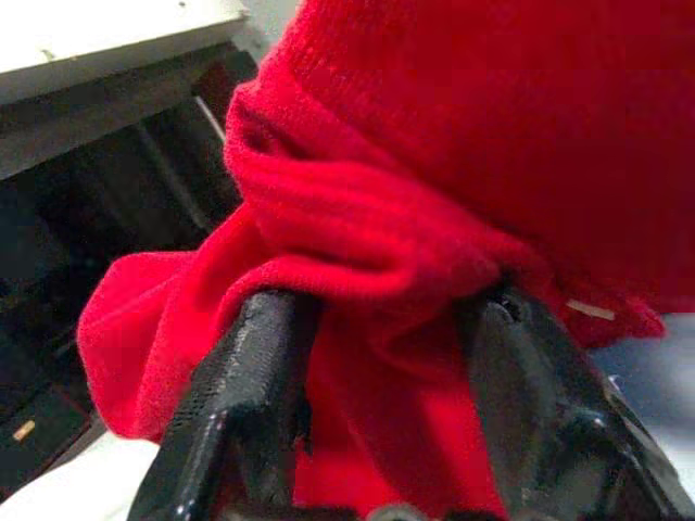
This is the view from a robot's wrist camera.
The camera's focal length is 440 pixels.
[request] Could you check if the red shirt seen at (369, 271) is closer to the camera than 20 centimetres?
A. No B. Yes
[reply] B
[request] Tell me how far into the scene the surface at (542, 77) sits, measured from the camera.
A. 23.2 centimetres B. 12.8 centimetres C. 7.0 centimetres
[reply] C
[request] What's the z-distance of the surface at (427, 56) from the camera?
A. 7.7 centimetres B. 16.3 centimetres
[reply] A
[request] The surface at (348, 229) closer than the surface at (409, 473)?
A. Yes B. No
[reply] A
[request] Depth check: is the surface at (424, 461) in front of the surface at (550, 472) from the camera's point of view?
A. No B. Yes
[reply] A
